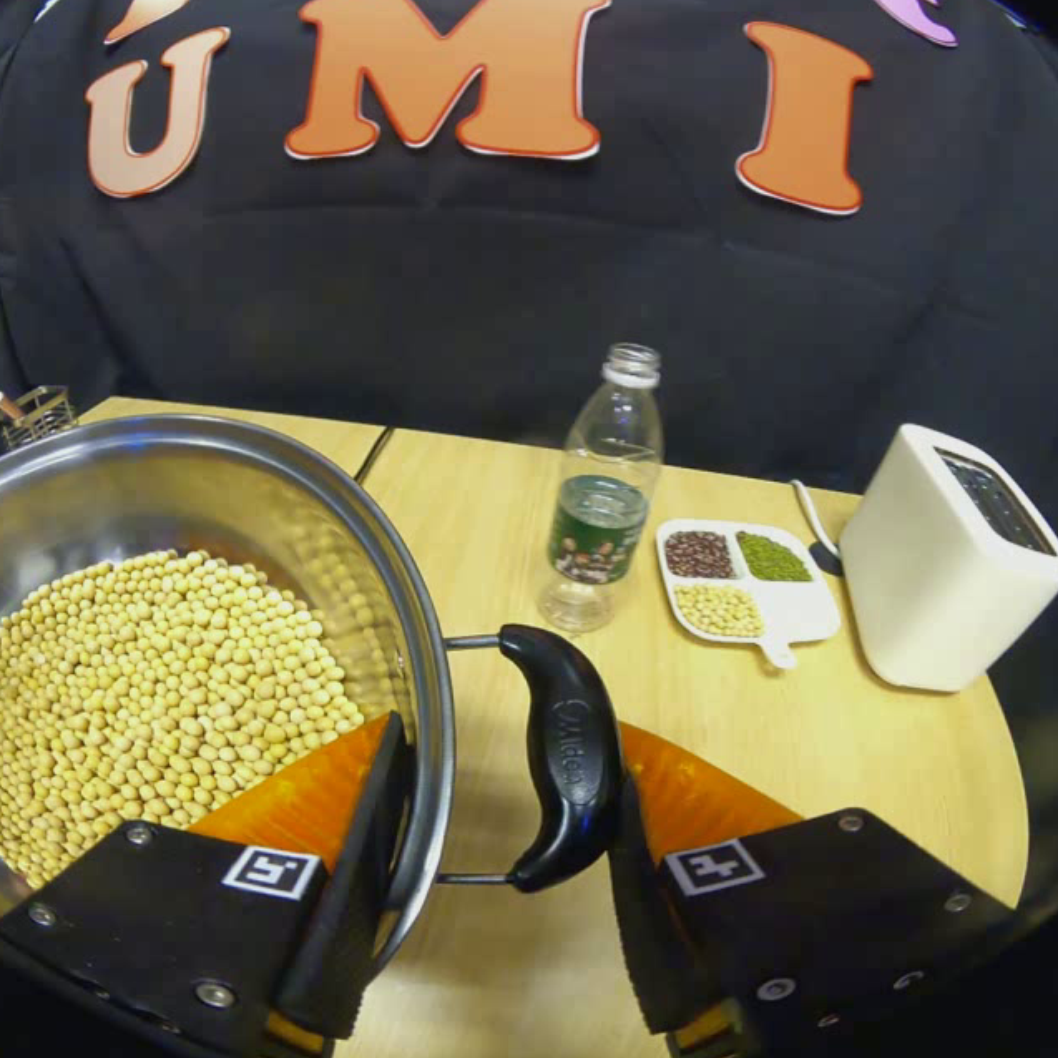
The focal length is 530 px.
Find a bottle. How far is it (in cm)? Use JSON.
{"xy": [618, 440], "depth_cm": 28.6}
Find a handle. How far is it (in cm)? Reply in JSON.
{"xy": [573, 739], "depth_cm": 10.1}
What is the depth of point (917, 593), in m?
0.271
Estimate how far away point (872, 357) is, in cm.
50.2
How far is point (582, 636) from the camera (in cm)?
36.8
